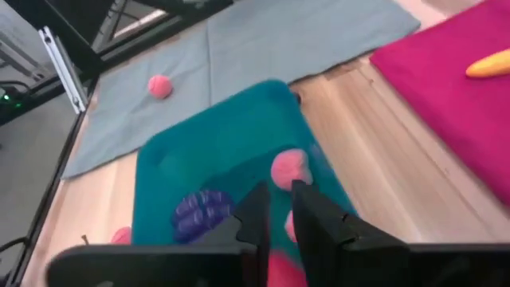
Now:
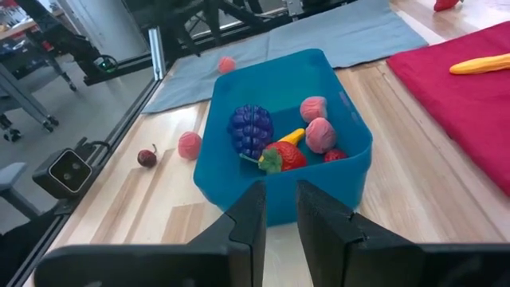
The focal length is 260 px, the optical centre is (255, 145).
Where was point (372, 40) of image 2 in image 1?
[342, 23]
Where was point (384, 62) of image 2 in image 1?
[367, 60]
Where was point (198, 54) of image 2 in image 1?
[125, 66]
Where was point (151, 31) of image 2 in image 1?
[50, 50]
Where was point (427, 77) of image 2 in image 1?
[436, 87]
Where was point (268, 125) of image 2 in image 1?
hidden
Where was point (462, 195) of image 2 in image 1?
out of view
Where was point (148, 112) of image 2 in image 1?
[71, 176]
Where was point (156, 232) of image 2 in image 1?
out of view
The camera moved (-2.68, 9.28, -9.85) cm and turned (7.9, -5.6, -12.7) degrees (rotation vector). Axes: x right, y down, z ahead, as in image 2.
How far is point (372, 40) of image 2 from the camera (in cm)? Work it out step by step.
Same point in image 1: (342, 23)
Lens distortion: small
With the camera's turn undone = (342, 23) rotated by (-7.9, 5.6, 12.7) degrees = (387, 84)
Disparity in y = 84 − 40 = 44 px
Pixels from centre = 84 − 145 = -61 px
Depth = (focal length × move down − pixels from centre × move ahead) / disparity = (260 × 9.28 − (-61) × (-9.85)) / 44 = (2412.8 − 600.85) / 44 = 1811.95 / 44 = 41.2 cm
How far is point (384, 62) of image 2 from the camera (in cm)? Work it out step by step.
Same point in image 1: (367, 60)
Lens distortion: small
With the camera's turn undone = (367, 60) rotated by (-7.9, 5.6, 12.7) degrees = (407, 124)
Disparity in y = 124 − 62 = 62 px
Pixels from centre = 124 − 145 = -21 px
Depth = (focal length × move down − pixels from centre × move ahead) / disparity = (260 × 9.28 − (-21) × (-9.85)) / 62 = (2412.8 − 206.85) / 62 = 2205.95 / 62 = 35.6 cm
